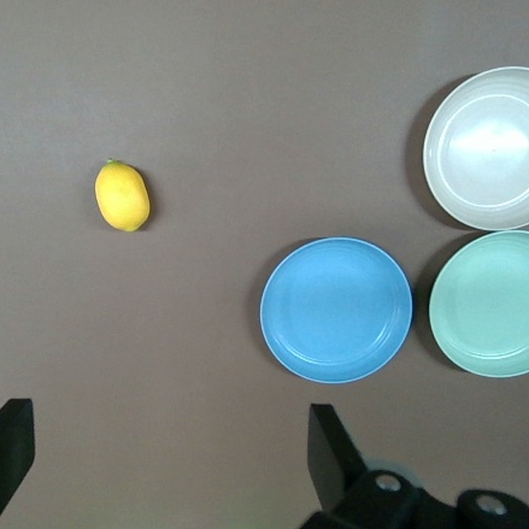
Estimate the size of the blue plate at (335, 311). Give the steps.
Actual size ≈ 19.5 cm
Edges: (260, 310), (411, 310)
Apparent size = 411 − 260 = 151 px
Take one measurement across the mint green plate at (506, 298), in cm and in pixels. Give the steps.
Actual size ≈ 19.5 cm
Edges: (506, 231), (506, 376)
Apparent size = 376 − 231 = 145 px
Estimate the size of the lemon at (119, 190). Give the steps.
Actual size ≈ 9.1 cm
Edges: (111, 160), (131, 230)
Apparent size = √((131 − 111)² + (230 − 160)²) = 73 px
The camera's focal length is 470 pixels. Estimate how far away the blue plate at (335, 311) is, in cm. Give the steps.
Depth = focal length × actual size / apparent size = 470 × 19.5 / 151 = 60.7 cm
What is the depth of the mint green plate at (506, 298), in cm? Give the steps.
Depth = focal length × actual size / apparent size = 470 × 19.5 / 145 = 63.2 cm
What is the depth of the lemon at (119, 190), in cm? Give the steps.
Depth = focal length × actual size / apparent size = 470 × 9.1 / 73 = 58.6 cm
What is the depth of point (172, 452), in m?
0.677
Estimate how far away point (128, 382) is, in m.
0.662
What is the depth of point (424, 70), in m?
0.580
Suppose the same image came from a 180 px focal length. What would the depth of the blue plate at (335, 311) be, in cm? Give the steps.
Depth = focal length × actual size / apparent size = 180 × 19.5 / 151 = 23.2 cm
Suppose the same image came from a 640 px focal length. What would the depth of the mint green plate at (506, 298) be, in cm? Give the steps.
Depth = focal length × actual size / apparent size = 640 × 19.5 / 145 = 86.1 cm
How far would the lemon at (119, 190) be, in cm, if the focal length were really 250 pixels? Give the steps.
Depth = focal length × actual size / apparent size = 250 × 9.1 / 73 = 31.2 cm
